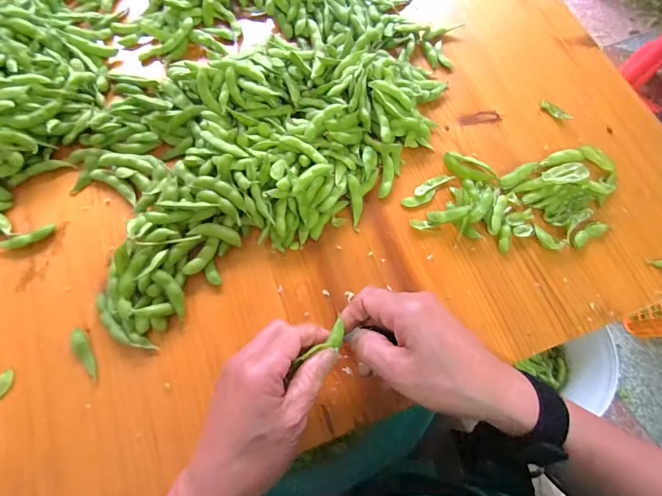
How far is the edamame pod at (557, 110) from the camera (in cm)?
44.9
